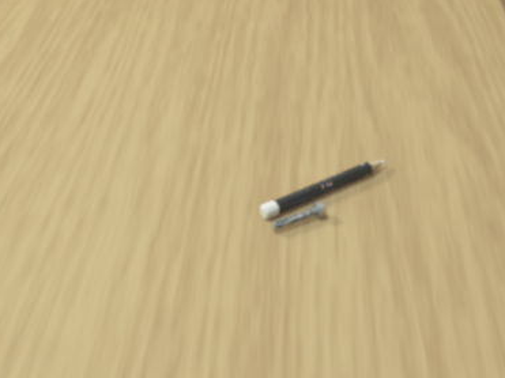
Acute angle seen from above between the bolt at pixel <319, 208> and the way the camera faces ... 64°
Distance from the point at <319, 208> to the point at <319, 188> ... 0.9 in
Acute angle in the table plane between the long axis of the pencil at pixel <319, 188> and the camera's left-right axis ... 33°
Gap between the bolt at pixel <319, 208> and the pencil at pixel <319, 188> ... 0.3 in
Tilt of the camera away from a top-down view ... 54°
